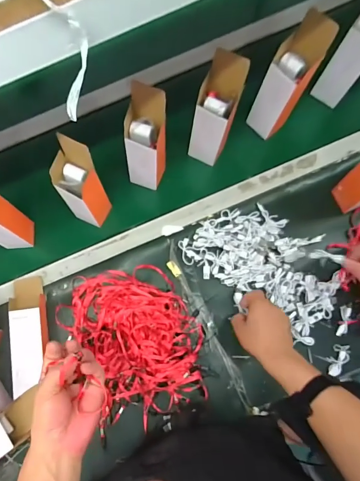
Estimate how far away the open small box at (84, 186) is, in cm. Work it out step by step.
Edges: (57, 133), (97, 227)
Real size ≈ 19.7 cm
Apparent size = √((97 − 57)² + (227 − 133)²) = 102 px
Focal length ≈ 340 px
Depth = focal length × real size / apparent size = 340 × 19.7 / 102 = 65.7 cm
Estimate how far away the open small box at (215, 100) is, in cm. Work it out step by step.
Edges: (234, 52), (198, 160)
Real size ≈ 21.7 cm
Apparent size = √((234 − 198)² + (160 − 52)²) = 114 px
Depth = focal length × real size / apparent size = 340 × 21.7 / 114 = 64.7 cm
